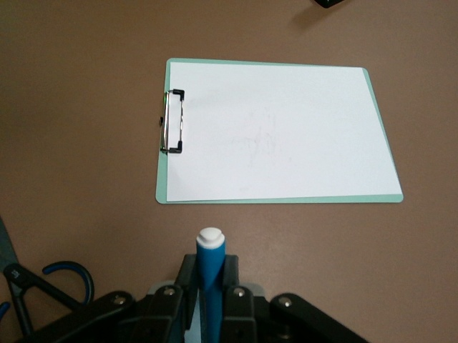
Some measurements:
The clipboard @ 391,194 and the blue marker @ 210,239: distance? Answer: The clipboard @ 391,194 and the blue marker @ 210,239 are 30.3 centimetres apart.
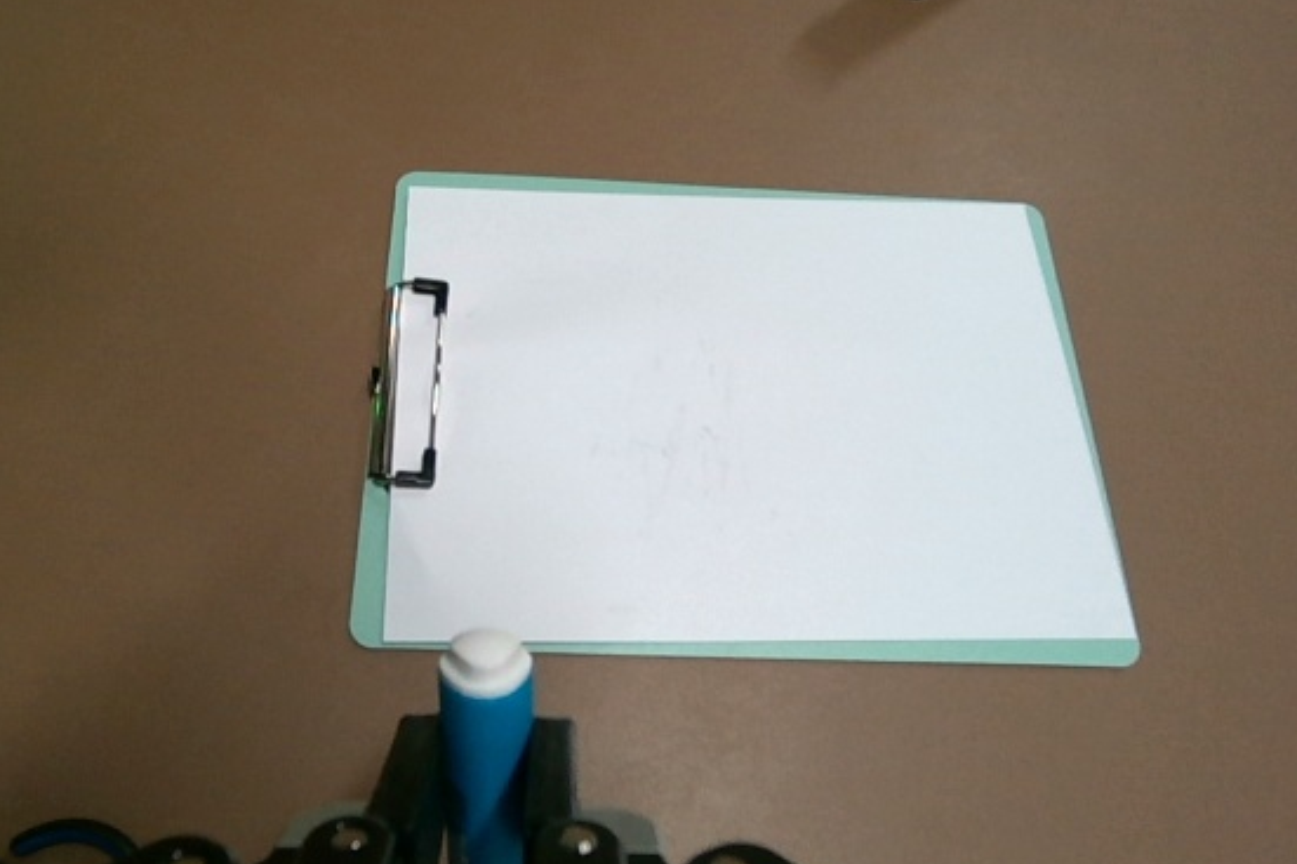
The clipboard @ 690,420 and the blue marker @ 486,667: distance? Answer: The clipboard @ 690,420 and the blue marker @ 486,667 are 25.7 centimetres apart.
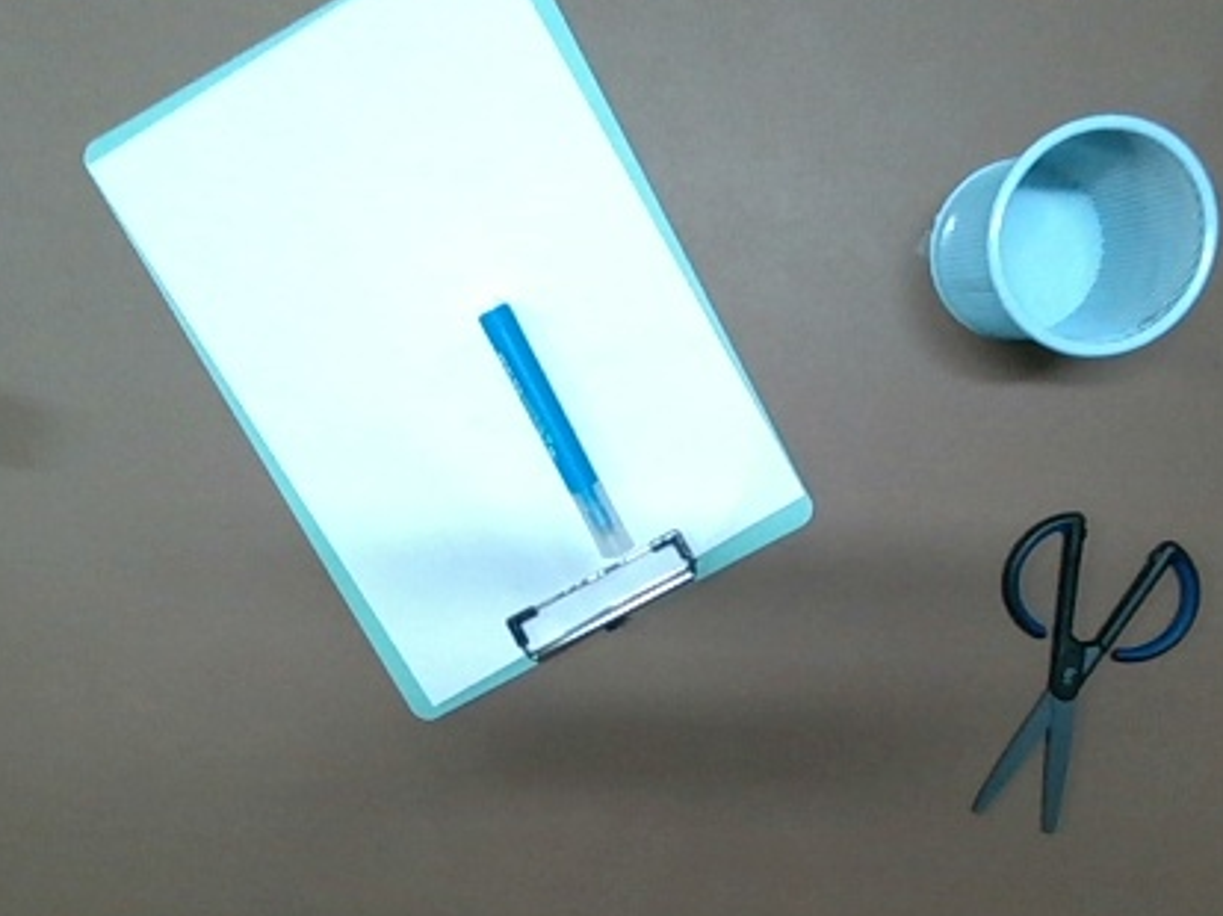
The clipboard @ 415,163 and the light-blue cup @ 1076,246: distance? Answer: The clipboard @ 415,163 and the light-blue cup @ 1076,246 are 30.7 centimetres apart.
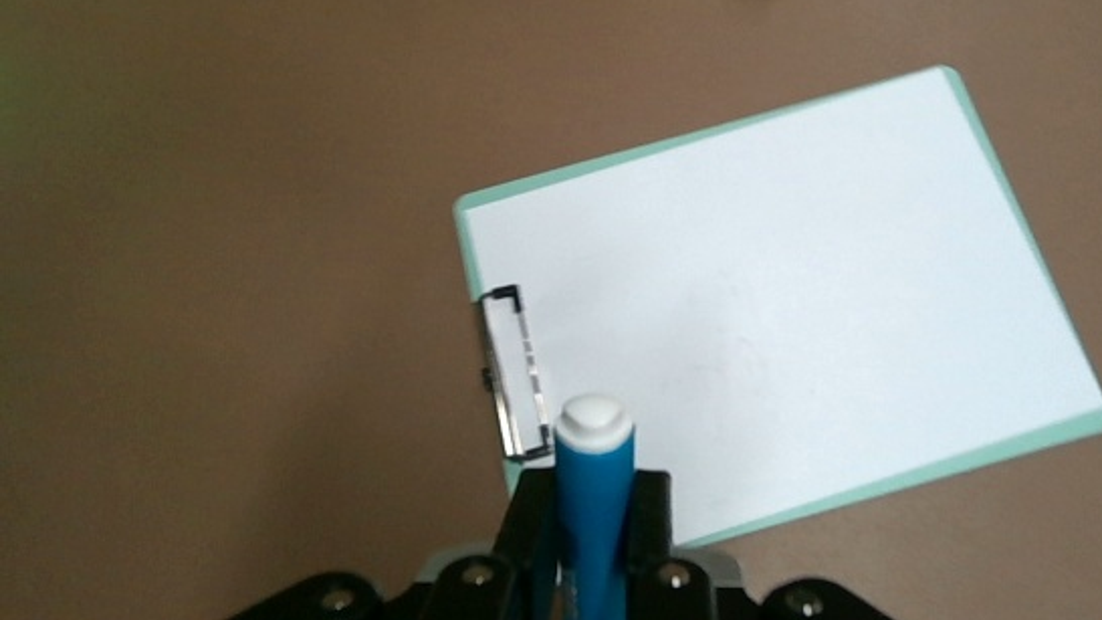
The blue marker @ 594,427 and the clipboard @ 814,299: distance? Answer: The blue marker @ 594,427 and the clipboard @ 814,299 are 30.4 centimetres apart.
